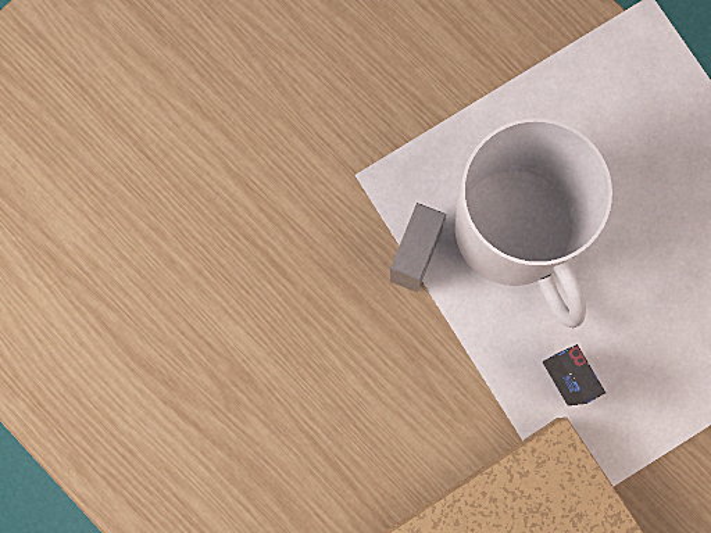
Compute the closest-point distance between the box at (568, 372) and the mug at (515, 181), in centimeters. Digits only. 1
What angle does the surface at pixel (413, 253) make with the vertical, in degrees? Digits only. 90
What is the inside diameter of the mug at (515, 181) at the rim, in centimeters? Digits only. 8
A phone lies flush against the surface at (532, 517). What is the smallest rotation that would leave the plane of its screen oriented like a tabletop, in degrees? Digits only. 0
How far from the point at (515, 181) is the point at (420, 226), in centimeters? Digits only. 10
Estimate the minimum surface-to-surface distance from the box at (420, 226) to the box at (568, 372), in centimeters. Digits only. 9
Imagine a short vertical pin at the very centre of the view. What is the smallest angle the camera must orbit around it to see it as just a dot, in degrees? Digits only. 9
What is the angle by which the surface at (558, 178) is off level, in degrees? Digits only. 88
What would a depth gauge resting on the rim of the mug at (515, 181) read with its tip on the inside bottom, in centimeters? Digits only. 11
